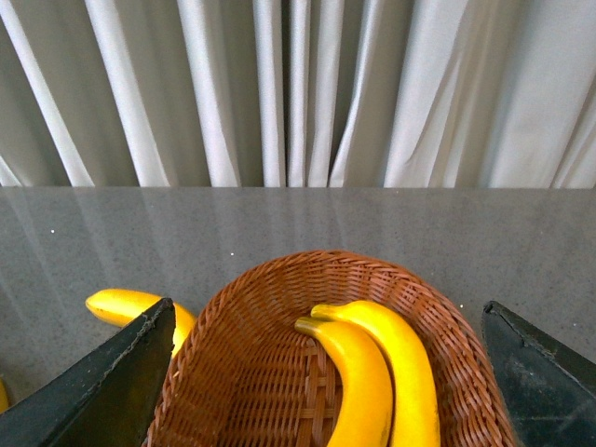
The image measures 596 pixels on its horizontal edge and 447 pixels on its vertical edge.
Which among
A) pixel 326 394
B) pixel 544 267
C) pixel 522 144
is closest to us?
pixel 326 394

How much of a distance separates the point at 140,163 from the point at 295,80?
1.049 feet

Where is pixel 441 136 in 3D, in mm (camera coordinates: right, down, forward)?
(233, -148, 599)

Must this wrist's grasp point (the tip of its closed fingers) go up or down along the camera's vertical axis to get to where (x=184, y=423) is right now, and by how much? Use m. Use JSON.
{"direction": "down", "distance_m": 0.123}

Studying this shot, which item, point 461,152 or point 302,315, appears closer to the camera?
point 302,315

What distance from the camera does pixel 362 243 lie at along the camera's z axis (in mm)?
529

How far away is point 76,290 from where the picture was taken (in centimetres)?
45.8

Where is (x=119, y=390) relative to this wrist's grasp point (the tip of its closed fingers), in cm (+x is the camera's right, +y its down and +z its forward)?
(-4.3, 1.0, -2.8)

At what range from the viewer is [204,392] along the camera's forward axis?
11.75 inches

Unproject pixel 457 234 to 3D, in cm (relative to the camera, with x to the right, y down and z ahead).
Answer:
(23.6, 0.9, 54.6)

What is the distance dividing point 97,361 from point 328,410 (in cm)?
27.7

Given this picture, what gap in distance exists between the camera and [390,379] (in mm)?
297

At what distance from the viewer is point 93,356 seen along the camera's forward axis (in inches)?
2.90

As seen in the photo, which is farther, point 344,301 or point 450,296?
point 450,296

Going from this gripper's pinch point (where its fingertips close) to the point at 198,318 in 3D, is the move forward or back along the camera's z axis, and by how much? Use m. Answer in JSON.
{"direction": "forward", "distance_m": 0.228}

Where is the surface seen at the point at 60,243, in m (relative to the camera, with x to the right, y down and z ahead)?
(-0.350, 0.023, 0.543)

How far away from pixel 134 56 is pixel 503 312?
2.047ft

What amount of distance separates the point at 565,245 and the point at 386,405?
412 millimetres

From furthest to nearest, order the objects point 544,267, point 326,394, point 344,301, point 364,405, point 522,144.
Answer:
point 522,144
point 544,267
point 344,301
point 326,394
point 364,405

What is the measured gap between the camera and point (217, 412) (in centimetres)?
30.4

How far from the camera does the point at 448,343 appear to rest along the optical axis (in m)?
0.315

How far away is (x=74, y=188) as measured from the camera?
2.282ft

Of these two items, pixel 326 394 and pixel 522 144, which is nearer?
pixel 326 394

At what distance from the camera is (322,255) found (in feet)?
1.287

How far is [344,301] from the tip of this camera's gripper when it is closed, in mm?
307

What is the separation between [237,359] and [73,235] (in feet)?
1.240

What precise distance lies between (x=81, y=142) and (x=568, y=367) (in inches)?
29.53
